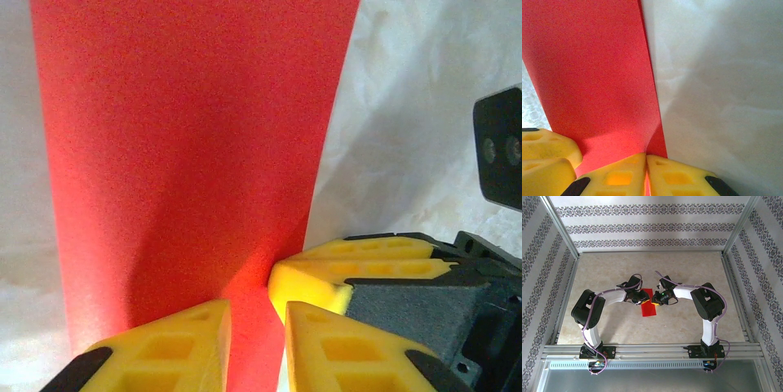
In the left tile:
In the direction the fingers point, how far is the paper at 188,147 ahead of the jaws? 2 centimeters
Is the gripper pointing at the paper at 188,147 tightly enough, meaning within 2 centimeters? no
